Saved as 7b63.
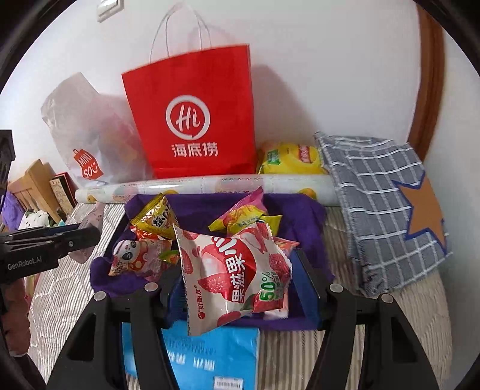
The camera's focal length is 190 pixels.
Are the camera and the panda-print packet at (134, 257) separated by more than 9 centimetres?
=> Yes
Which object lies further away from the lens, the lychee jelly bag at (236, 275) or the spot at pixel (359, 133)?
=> The spot at pixel (359, 133)
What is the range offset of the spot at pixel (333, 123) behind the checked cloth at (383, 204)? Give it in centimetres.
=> About 11.7 centimetres
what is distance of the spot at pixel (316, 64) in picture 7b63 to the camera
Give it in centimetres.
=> About 28.5 centimetres
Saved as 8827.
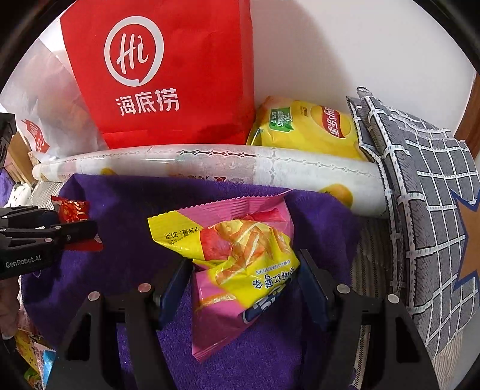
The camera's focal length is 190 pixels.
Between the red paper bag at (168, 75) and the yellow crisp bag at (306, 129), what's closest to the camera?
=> The red paper bag
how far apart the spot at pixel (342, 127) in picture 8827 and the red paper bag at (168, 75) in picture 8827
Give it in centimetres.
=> About 21.7 centimetres
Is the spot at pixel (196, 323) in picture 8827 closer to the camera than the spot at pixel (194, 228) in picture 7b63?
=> Yes
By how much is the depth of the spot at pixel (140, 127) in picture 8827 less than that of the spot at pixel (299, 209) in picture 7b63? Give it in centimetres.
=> 9.8 centimetres
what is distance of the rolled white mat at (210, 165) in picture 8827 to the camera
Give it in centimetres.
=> About 15.8 centimetres
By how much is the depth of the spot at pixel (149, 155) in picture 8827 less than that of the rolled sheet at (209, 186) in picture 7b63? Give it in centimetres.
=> 15.6 centimetres
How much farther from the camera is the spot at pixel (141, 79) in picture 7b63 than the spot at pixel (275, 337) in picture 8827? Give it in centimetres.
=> 11.7 centimetres
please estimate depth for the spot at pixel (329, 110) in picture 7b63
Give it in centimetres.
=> About 35.7 centimetres
